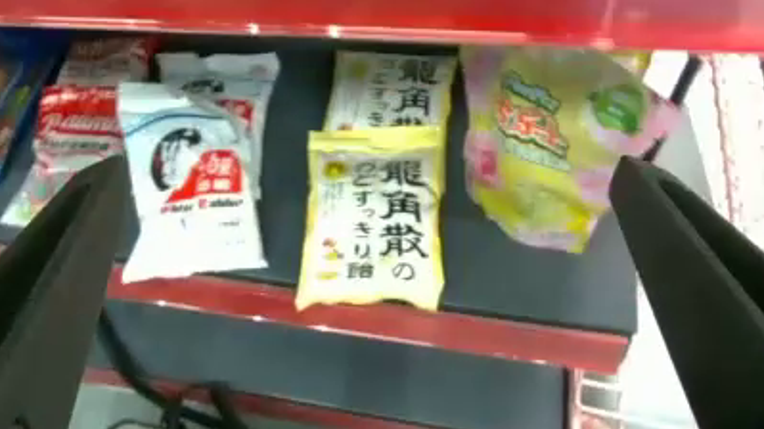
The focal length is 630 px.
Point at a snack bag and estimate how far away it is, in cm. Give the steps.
Position in the image: (370, 263)
Opposite edges: (308, 216), (436, 218)
Span in pixels = √((436 - 308)² + (218 - 216)²) = 128 px
Real span ≈ 12.5 cm
Depth = focal length × real span / span in pixels = 630 × 12.5 / 128 = 61.5 cm
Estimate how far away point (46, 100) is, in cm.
72.6
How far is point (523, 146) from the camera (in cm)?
52.4
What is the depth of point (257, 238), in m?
0.627
